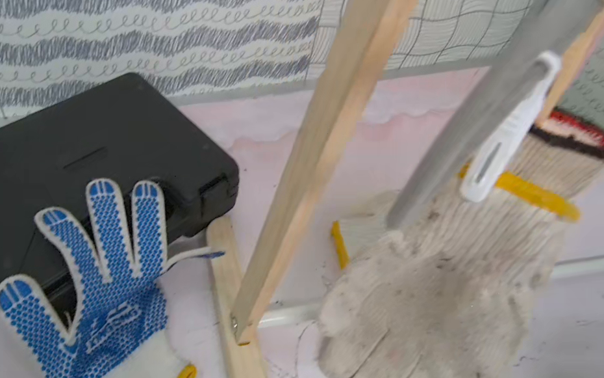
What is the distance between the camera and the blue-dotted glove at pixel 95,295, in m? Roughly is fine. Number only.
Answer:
0.31
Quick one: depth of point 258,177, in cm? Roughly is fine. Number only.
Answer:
50
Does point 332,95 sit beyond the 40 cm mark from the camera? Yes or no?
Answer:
No
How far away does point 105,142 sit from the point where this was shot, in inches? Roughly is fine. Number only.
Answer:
16
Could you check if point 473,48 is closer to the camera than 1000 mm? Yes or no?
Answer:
Yes
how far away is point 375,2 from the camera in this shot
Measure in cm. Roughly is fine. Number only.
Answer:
17
